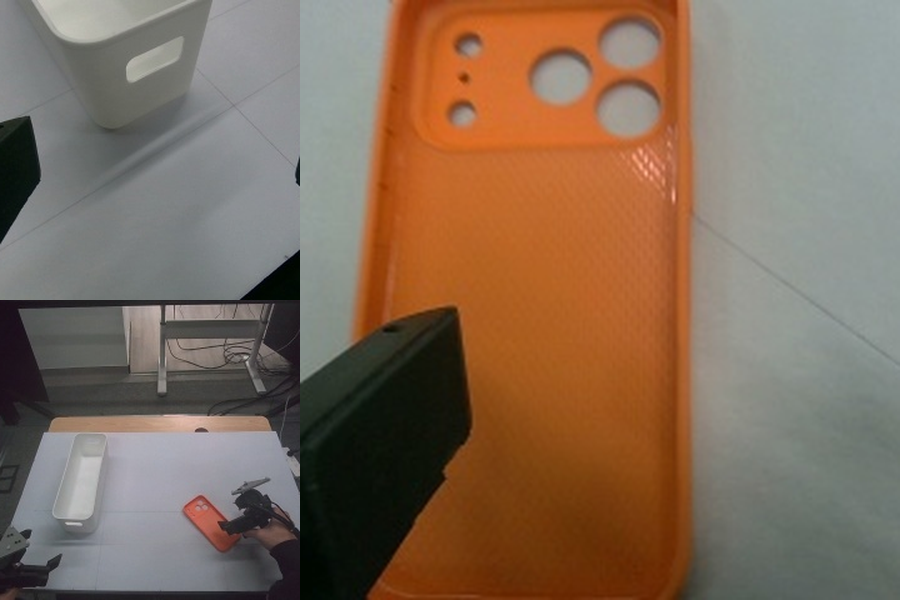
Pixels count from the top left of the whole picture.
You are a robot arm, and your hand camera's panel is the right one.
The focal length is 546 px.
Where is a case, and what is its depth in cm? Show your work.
Location: (541, 311)
Edge pixels: (358, 300), (688, 300)
Span in the image = 688 - 358 = 330 px
True span: about 7.9 cm
Depth = focal length * true span / span in the image = 546 * 7.9 / 330 = 13.1 cm
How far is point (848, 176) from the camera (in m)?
0.136
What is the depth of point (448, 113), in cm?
14.4
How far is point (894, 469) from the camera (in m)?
0.121
